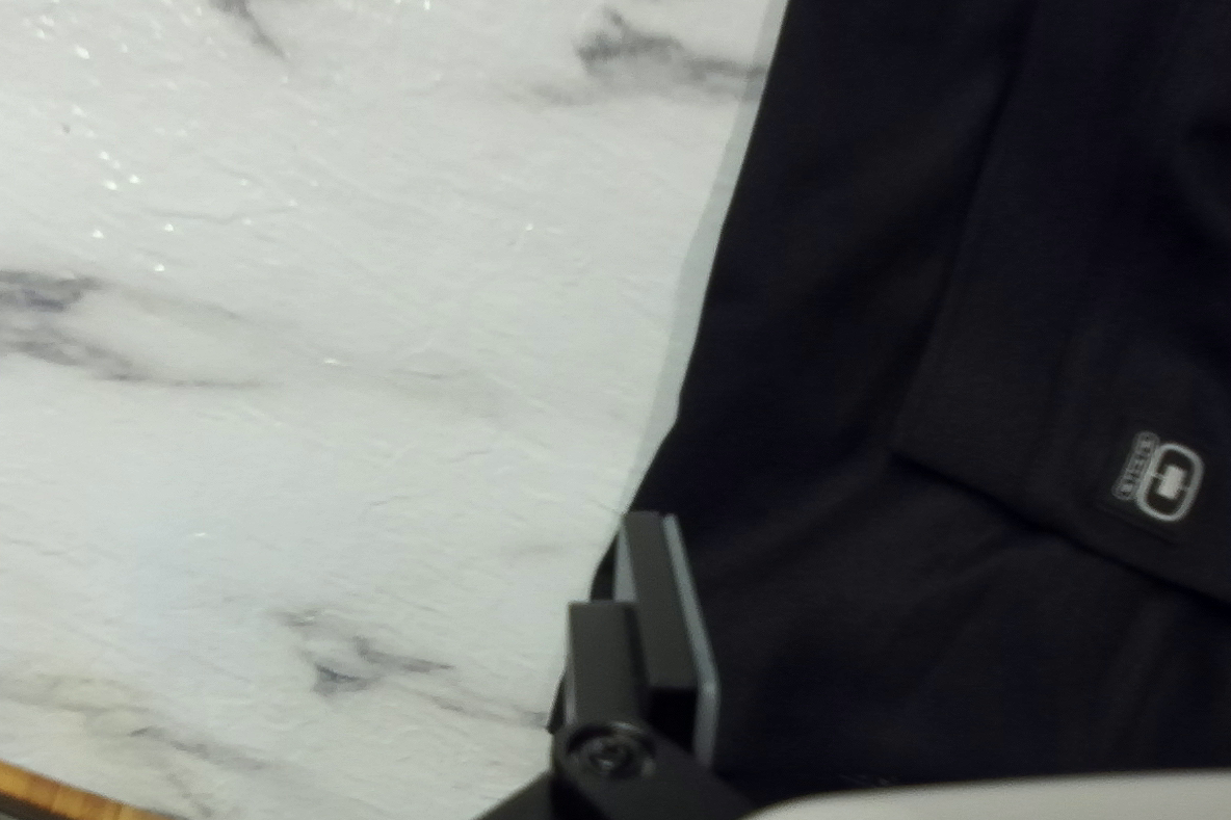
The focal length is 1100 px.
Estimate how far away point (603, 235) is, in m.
0.257
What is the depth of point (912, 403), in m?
0.238
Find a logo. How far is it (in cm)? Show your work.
Location: (1170, 478)
Edges: (1143, 514), (1177, 441)
Span in pixels = √((1177 - 1143)² + (514 - 441)²) = 81 px
Actual span ≈ 1.7 cm
Distance from the camera = focal length × actual span / span in pixels = 1100 × 1.7 / 81 = 23.1 cm
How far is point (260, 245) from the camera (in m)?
0.270
